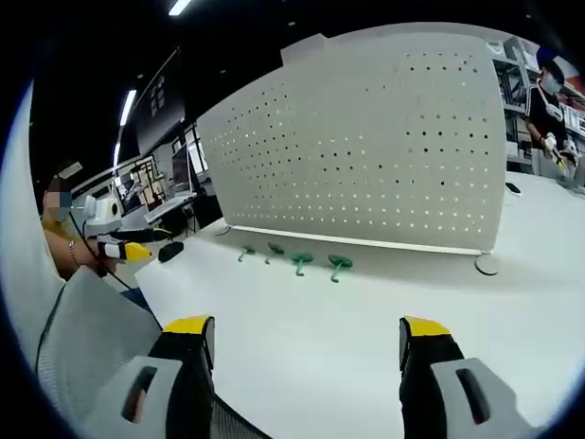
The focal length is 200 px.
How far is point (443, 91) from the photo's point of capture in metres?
0.179

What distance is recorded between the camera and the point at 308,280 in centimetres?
32.2

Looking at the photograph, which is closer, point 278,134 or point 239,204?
point 278,134

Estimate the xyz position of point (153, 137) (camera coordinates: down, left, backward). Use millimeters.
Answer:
(-410, 693, -758)

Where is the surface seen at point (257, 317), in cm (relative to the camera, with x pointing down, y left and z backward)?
(14.3, 5.2, -26.7)

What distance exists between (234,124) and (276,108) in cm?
13.8

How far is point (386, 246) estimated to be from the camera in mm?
348

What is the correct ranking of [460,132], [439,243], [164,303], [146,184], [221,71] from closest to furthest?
[460,132] < [439,243] < [164,303] < [221,71] < [146,184]

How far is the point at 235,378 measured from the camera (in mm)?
173

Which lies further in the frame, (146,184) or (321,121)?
(146,184)

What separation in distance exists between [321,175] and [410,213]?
0.176 m

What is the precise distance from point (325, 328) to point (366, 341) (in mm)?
56

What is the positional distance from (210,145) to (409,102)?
20.13 inches

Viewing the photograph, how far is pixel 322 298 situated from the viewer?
275 mm

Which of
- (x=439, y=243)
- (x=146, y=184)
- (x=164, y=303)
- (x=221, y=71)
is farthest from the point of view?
(x=146, y=184)

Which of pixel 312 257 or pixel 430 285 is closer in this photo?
pixel 430 285

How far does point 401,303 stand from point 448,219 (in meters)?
0.162

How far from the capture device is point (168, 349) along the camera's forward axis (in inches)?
2.40

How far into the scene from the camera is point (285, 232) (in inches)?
19.57

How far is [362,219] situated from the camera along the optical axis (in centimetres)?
35.8

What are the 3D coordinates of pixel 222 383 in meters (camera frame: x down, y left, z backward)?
(0.192, 0.086, -0.167)

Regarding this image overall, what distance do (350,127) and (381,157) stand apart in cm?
7.0

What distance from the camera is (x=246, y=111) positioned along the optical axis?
1.306 ft
